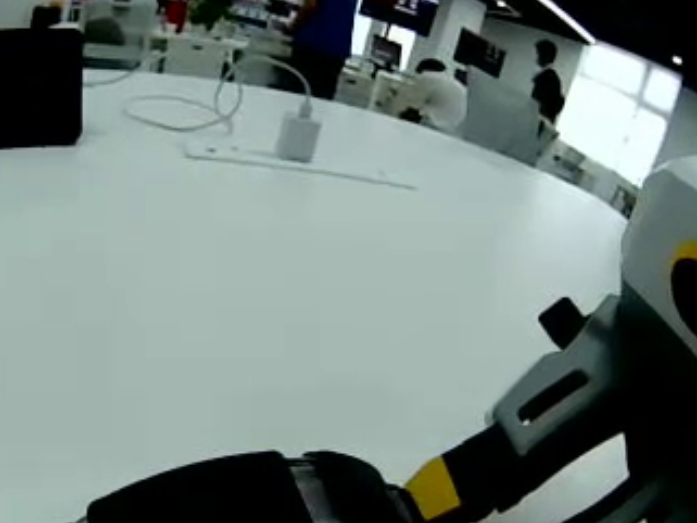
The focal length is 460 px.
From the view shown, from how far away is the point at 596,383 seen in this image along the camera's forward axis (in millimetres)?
138

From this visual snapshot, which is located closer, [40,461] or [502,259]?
[40,461]

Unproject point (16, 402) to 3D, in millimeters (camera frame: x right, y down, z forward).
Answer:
(-129, 54, 141)

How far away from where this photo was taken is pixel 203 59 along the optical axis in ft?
10.067

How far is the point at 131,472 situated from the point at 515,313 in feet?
1.050

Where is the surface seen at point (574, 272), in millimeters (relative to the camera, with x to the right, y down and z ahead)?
(297, 6, 554)

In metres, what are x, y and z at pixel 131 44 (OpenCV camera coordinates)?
(-1.375, -1.522, 2.637)

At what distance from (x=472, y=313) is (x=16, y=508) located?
312mm

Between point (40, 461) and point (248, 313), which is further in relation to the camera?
point (248, 313)

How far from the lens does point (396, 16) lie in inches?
137.21

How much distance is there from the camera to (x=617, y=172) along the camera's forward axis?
4.983 metres

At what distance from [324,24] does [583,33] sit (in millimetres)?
4646

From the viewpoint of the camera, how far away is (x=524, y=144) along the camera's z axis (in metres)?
2.114

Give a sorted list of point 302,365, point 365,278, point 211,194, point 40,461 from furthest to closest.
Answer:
1. point 211,194
2. point 365,278
3. point 302,365
4. point 40,461

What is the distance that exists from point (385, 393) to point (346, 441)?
44mm

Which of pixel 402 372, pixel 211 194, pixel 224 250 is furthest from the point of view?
pixel 211 194

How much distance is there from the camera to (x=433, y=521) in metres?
0.132

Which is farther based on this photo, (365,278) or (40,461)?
(365,278)

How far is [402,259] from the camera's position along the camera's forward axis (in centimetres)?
38.1

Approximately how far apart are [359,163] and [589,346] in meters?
0.498

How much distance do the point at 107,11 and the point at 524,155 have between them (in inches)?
109.99

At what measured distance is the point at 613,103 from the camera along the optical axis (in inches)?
200.53

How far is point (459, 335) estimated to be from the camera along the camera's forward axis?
30.5cm
